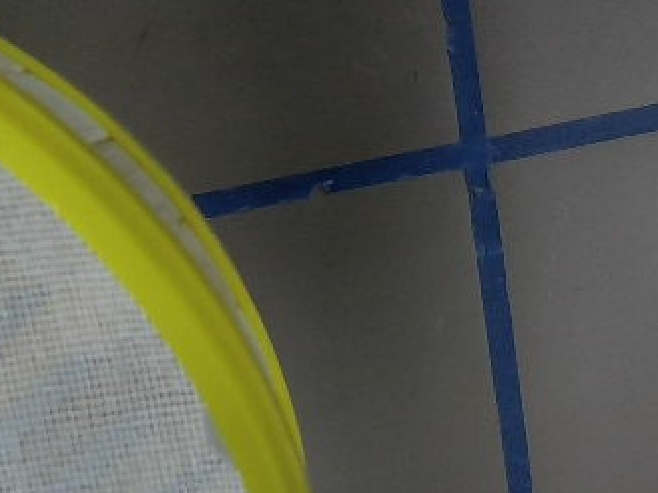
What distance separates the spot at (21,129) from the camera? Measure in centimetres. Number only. 11.8
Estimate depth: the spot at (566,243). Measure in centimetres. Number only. 37.1
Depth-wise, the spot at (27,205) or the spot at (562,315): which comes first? spot at (27,205)
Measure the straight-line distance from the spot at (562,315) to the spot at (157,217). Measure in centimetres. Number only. 27.7
